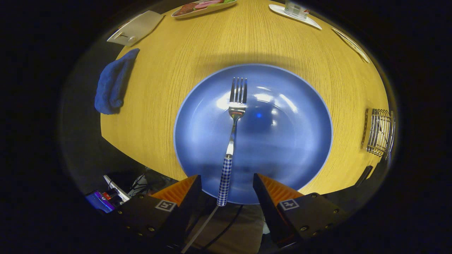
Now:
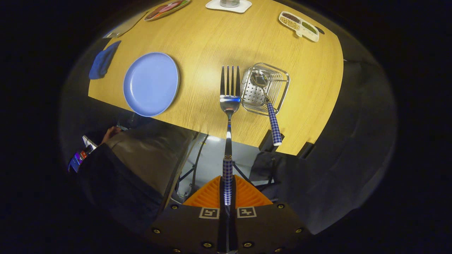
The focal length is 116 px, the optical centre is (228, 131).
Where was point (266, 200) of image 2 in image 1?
on the gripper
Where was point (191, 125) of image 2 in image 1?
[316, 189]
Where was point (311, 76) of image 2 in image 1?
out of view
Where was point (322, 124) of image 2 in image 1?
out of view
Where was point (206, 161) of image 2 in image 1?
hidden
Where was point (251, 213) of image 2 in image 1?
on the gripper
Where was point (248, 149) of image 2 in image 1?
hidden
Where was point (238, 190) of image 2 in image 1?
on the gripper
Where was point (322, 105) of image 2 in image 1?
out of view
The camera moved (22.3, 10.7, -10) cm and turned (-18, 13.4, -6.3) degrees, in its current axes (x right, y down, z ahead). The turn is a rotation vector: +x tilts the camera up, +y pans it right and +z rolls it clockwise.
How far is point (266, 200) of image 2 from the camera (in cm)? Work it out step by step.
Match in image 1: it moves with the camera, so can't triangulate
Estimated depth ≈ 7.8 cm
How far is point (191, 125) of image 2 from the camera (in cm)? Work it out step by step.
Match in image 1: (316, 189)
Lens distortion: too large to triangulate
Estimated depth ≈ 31.8 cm
